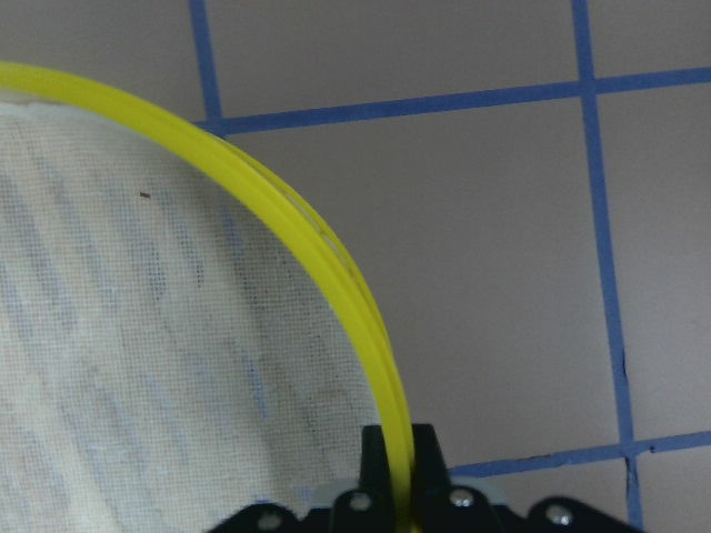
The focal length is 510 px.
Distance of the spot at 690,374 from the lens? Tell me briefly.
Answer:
The depth is 34cm.
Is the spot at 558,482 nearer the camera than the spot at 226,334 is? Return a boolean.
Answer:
False
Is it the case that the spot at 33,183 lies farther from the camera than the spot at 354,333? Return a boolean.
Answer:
True
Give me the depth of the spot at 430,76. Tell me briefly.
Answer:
That's 32cm.
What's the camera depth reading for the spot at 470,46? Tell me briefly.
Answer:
Estimated at 32cm.
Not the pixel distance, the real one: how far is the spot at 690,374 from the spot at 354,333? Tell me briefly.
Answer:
Estimated: 33cm.
